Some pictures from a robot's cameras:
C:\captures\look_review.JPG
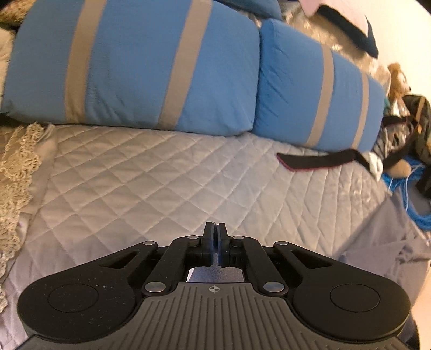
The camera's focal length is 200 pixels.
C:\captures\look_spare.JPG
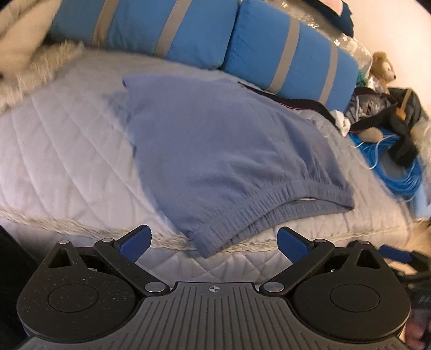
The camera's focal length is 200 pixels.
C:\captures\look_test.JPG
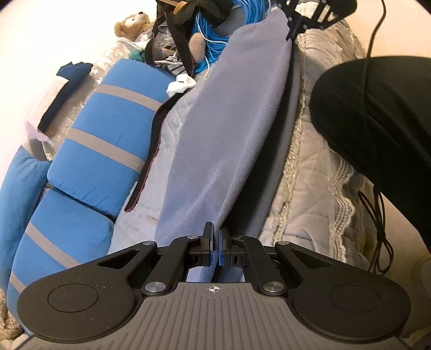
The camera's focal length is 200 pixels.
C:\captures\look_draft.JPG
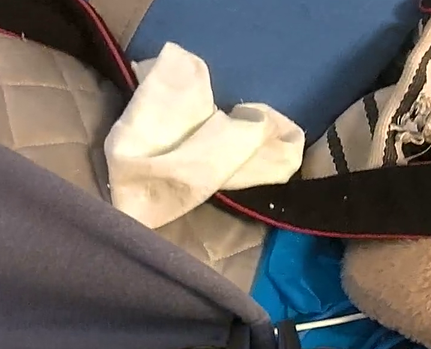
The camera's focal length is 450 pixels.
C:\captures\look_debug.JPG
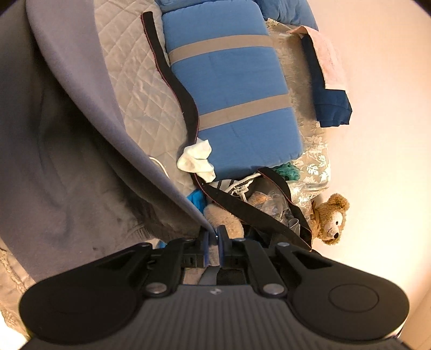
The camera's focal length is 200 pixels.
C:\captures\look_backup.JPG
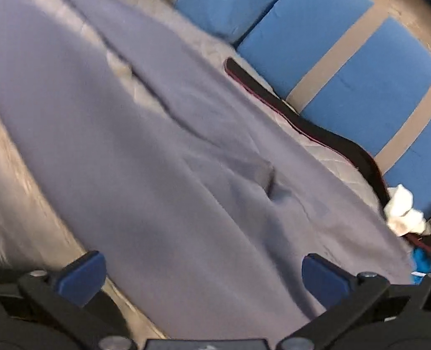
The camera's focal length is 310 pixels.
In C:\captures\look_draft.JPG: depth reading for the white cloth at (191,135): 247 mm.
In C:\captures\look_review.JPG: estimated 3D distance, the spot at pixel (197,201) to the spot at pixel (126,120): 224 mm.
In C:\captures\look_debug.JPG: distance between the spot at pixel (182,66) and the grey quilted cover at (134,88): 212 mm.
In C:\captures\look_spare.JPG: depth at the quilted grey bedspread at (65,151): 190 mm.
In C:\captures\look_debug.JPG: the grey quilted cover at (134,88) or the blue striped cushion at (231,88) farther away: The blue striped cushion.
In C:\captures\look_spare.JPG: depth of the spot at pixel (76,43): 369 mm.
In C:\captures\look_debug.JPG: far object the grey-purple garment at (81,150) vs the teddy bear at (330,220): The teddy bear.
